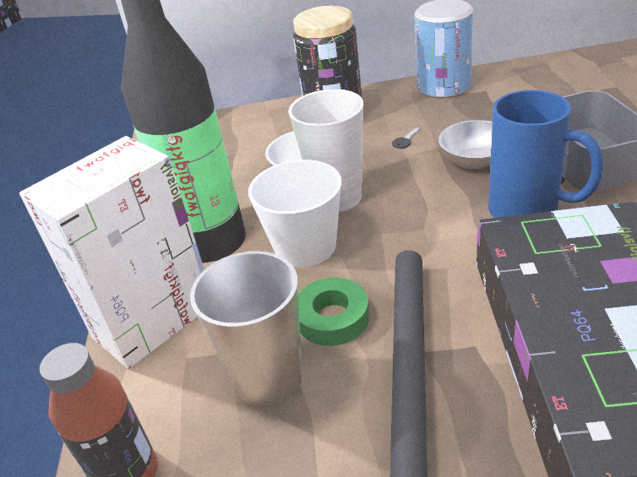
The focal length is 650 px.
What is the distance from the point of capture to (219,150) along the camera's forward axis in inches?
23.87

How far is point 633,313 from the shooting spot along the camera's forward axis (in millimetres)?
467

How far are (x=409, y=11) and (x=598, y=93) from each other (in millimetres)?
412

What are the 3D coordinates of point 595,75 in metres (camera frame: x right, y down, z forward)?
(0.370, -0.218, 0.865)

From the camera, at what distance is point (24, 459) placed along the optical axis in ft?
5.301

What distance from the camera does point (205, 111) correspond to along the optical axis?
1.889 ft

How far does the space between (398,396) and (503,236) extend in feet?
0.562

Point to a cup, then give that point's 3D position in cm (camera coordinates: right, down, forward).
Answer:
(259, 342), at (-4.1, 7.2, 45.0)

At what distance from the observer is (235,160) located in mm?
810

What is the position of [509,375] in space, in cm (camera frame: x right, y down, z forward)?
(14.9, 10.7, 50.4)

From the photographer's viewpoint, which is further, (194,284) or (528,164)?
(528,164)

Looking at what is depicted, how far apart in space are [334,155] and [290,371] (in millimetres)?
243

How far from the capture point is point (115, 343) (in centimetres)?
53.8

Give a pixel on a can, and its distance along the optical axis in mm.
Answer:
[443, 47], 820 mm

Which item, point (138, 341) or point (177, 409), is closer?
point (177, 409)

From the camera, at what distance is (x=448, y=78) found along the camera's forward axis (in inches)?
33.28

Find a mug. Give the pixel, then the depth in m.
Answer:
(534, 154), 0.586 m

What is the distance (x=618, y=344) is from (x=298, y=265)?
0.977 ft

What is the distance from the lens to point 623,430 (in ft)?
1.298

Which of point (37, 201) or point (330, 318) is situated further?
point (330, 318)
